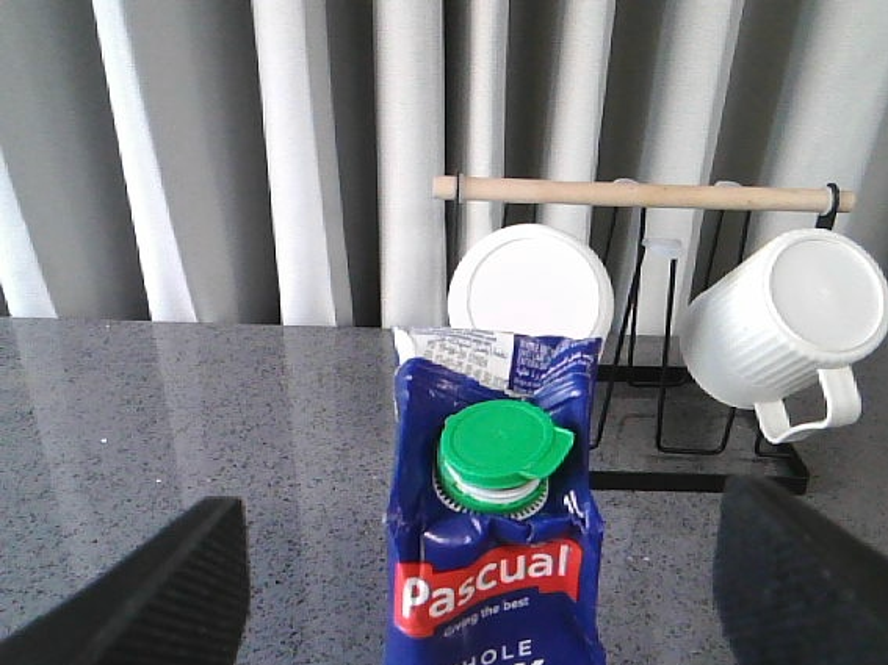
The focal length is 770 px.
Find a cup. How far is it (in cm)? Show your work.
Position in the image: (802, 312)
Edge pixels: (721, 401), (882, 277)
Apparent size = √((882 - 721)² + (401 - 277)²) = 203 px
Actual size ≈ 11.2 cm
Distance from the camera = focal length · actual size / apparent size = 770 · 11.2 / 203 = 42.5 cm
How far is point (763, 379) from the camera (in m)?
0.422
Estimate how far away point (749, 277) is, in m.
0.404
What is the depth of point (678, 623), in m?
0.389
